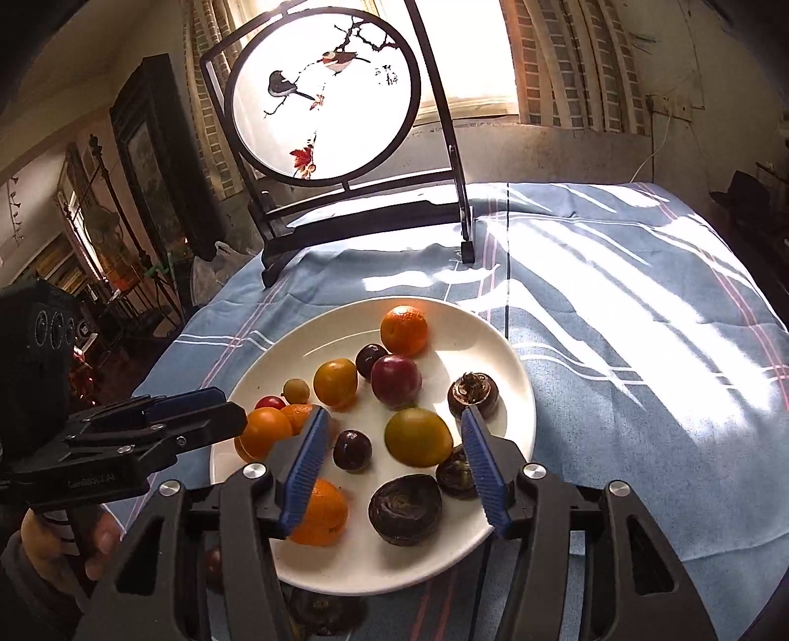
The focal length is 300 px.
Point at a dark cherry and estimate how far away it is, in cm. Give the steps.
Location: (371, 352)
Opposite edges: (359, 373), (378, 344)
Span in pixels = √((378 − 359)² + (373 − 344)²) = 35 px
Real span ≈ 2.9 cm
Distance from the camera = focal length × real span / span in pixels = 300 × 2.9 / 35 = 24.9 cm
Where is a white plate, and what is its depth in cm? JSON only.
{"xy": [363, 564], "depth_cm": 14.5}
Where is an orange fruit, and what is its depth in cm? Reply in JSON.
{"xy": [324, 519], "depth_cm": 14.6}
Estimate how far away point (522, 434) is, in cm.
16.6
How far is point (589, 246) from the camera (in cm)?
34.5
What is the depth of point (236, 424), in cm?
14.1
